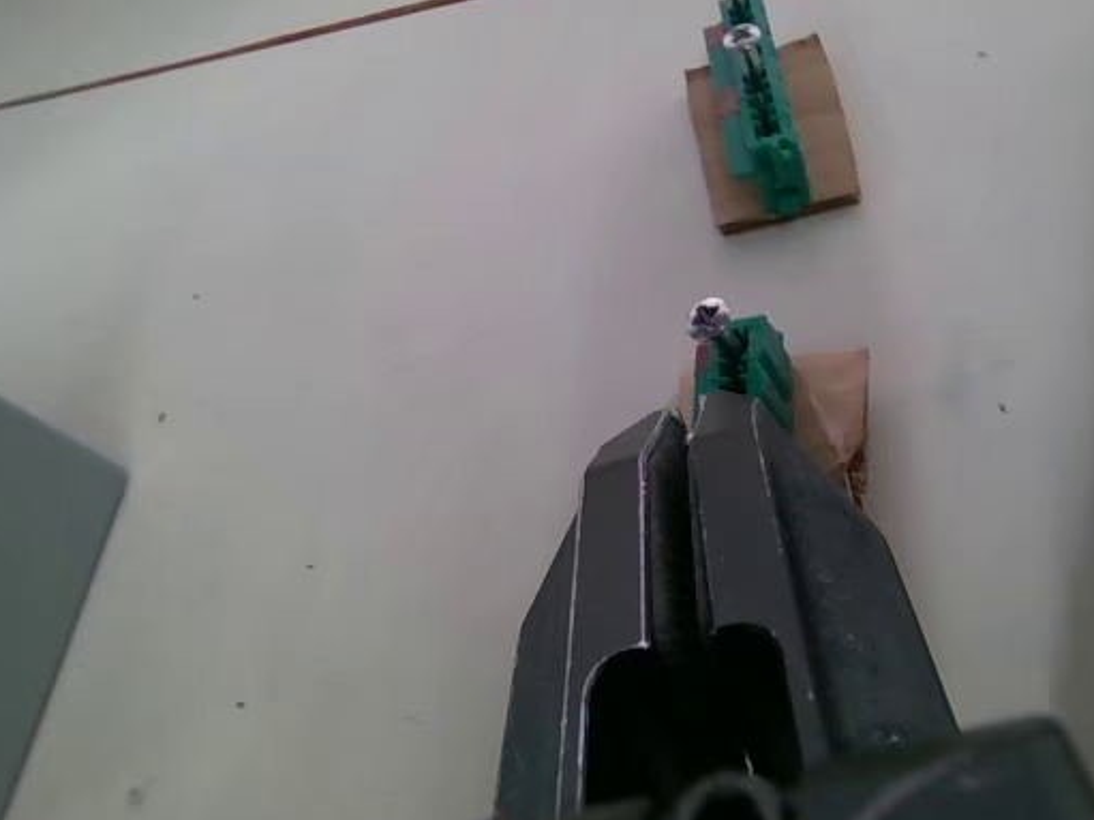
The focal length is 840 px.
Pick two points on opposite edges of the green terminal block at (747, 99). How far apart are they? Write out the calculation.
Physical size ≈ 1.2 cm
Edges: (721, 106), (787, 89)
Apparent size = √((787 - 721)² + (106 - 89)²) = 68 px
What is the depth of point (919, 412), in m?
0.118
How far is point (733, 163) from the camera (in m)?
0.141
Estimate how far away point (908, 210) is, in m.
0.139
